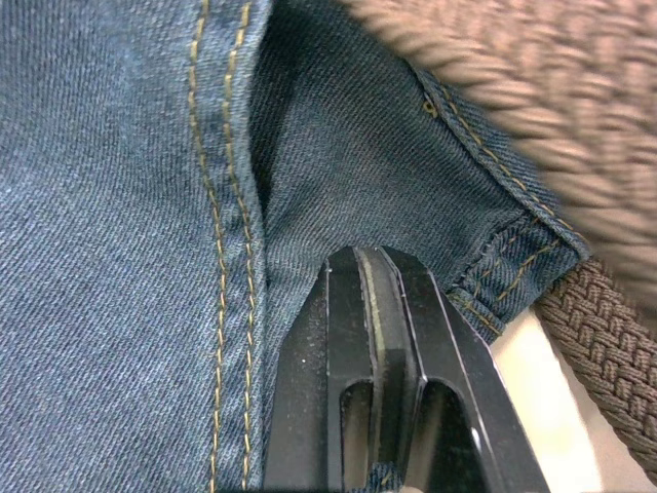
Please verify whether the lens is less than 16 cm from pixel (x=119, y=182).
yes
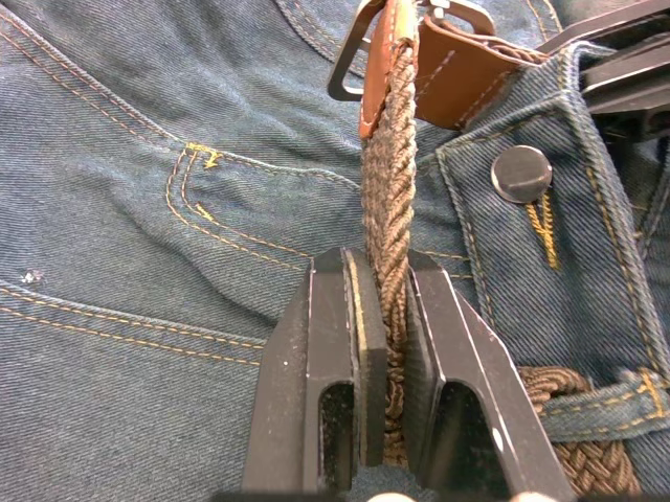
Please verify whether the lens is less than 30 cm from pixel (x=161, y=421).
yes
